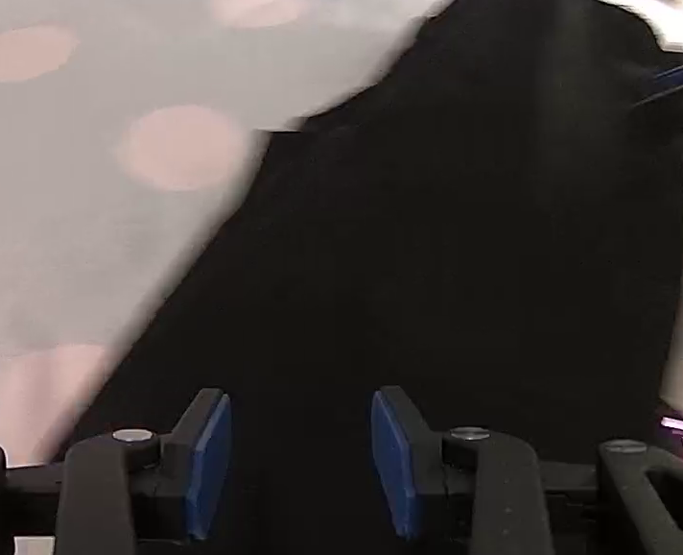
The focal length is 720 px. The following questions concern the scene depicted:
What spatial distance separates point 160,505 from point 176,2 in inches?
19.16

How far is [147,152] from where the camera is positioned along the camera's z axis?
39.1 centimetres

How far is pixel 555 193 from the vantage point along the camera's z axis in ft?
1.082

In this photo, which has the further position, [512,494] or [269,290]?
[269,290]

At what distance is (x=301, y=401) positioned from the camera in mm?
259

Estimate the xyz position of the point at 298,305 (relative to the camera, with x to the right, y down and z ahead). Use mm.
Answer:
(-17, 11, 285)

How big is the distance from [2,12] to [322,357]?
386mm

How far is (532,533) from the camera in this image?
2.98 inches

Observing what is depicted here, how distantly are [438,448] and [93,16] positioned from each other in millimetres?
471

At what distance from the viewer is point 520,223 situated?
0.318 meters

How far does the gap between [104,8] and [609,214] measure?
38.6 cm

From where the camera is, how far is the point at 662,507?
79 millimetres

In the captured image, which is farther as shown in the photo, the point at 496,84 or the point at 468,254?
the point at 496,84

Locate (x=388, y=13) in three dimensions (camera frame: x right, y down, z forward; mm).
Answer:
(39, -210, 547)

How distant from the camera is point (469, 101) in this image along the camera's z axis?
0.366 m

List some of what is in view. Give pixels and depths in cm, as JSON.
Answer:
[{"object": "black garment", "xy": [449, 208], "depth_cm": 31.9}]

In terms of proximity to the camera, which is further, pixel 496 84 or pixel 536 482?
pixel 496 84

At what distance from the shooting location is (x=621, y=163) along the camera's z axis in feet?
1.143
